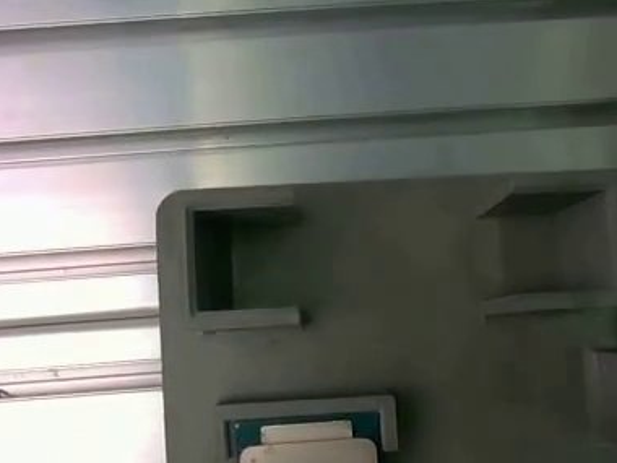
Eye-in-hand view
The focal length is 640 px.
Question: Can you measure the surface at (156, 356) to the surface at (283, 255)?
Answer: 0.055 m.

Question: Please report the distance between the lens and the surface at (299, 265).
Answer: 0.216 m.

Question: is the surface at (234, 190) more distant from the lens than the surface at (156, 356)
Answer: No.

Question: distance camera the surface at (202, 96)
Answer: 0.230 m.

